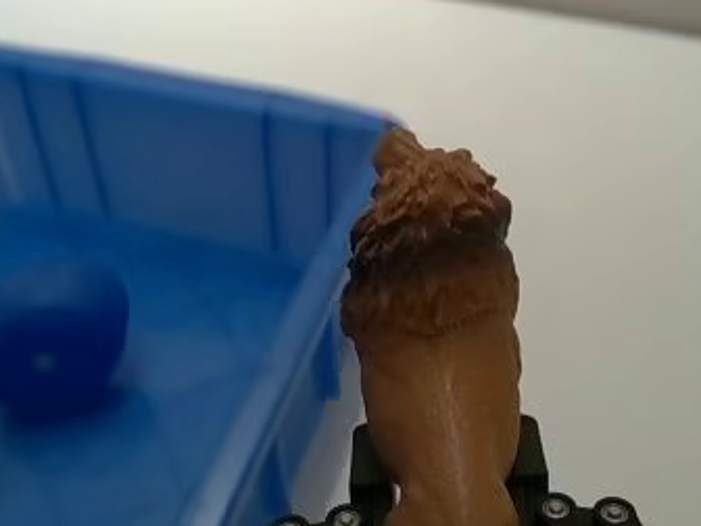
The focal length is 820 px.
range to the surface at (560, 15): 19.9 inches
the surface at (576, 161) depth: 15.4 inches
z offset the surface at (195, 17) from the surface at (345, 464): 8.6 inches
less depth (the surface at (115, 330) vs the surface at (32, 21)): The surface at (115, 330)
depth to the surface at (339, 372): 10.9 inches
